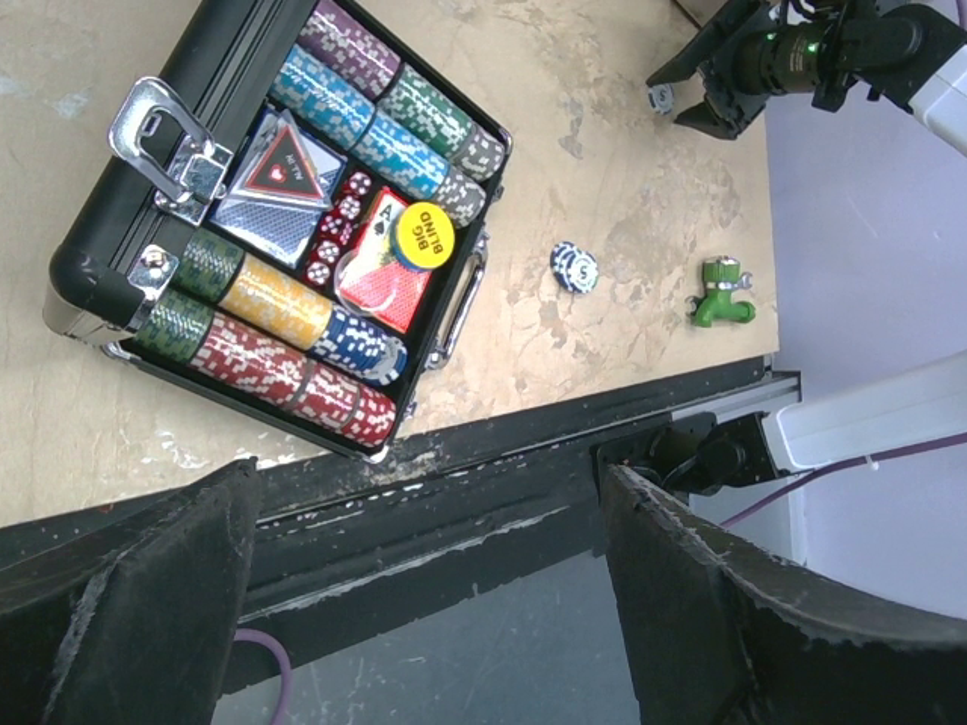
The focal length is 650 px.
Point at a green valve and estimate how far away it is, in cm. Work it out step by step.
Pixel: (726, 280)
Edge pixels: (717, 259), (724, 319)
Size in the image = sqrt((724 - 717)^2 + (319 - 259)^2) = 60 px
True size: about 7.0 cm
Depth = focal length * true size / size in the image = 650 * 7.0 / 60 = 75.8 cm
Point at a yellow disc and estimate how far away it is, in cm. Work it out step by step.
Pixel: (422, 233)
Edge pixels: (423, 203), (423, 269)
Size in the image = 269 - 203 = 66 px
True size: about 5.0 cm
Depth = focal length * true size / size in the image = 650 * 5.0 / 66 = 49.2 cm
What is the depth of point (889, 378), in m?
0.51
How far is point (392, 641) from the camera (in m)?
0.52
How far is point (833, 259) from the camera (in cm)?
81.0
